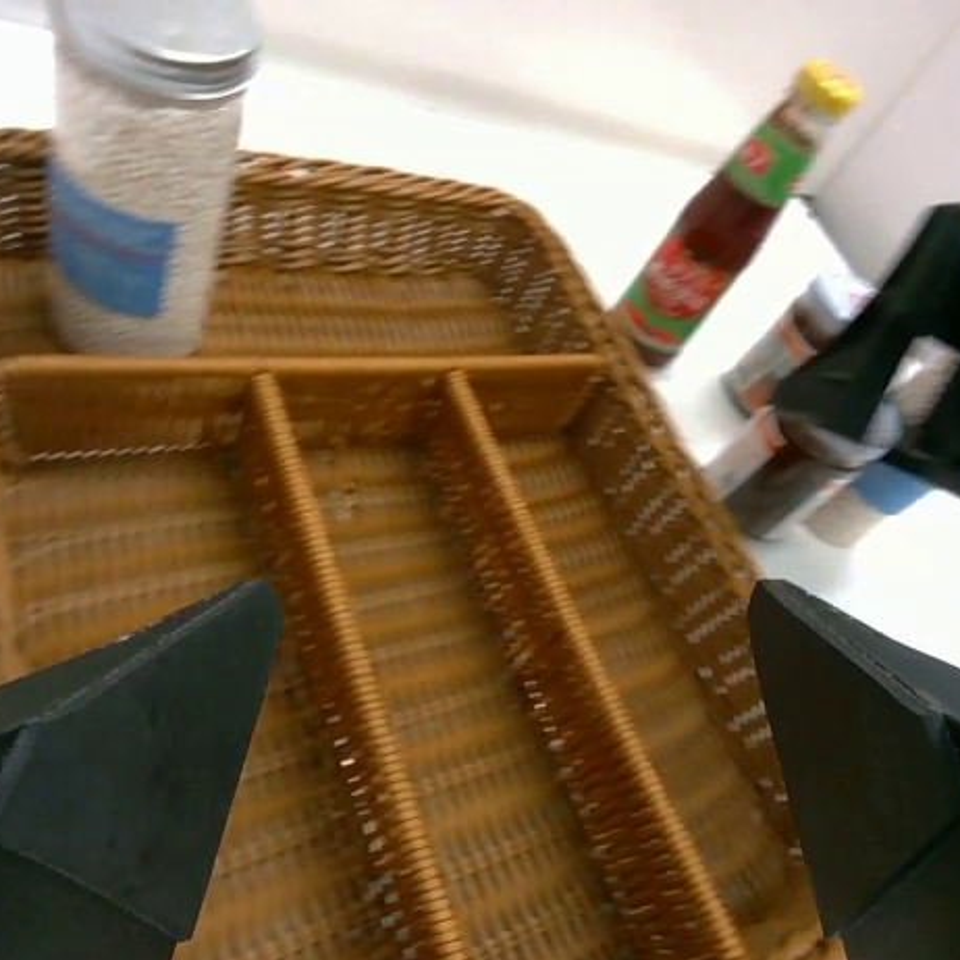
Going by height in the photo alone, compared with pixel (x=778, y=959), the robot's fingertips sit higher.
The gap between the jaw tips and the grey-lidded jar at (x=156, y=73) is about 19.8 cm.
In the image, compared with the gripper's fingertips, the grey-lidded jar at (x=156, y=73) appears higher.
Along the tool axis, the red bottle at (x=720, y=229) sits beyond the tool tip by 32.3 cm.
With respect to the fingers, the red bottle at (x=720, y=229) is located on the right.
